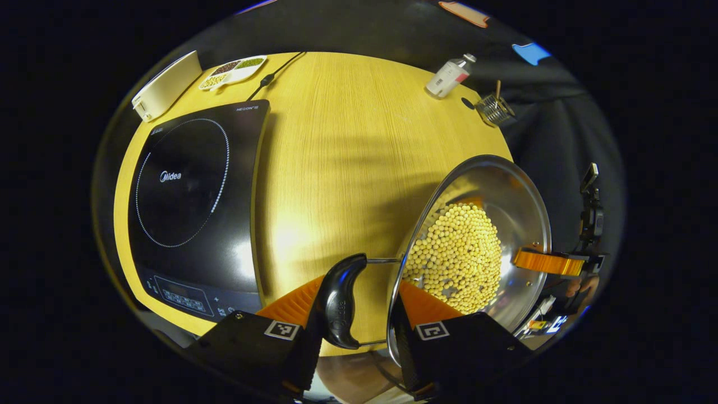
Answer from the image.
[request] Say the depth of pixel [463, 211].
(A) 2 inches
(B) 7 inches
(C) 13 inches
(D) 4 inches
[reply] B
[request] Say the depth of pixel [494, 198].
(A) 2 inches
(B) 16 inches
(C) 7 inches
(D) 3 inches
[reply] C
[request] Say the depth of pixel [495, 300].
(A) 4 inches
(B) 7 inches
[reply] B
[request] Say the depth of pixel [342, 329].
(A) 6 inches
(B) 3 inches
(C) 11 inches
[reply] B
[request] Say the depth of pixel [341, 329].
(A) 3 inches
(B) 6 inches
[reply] A
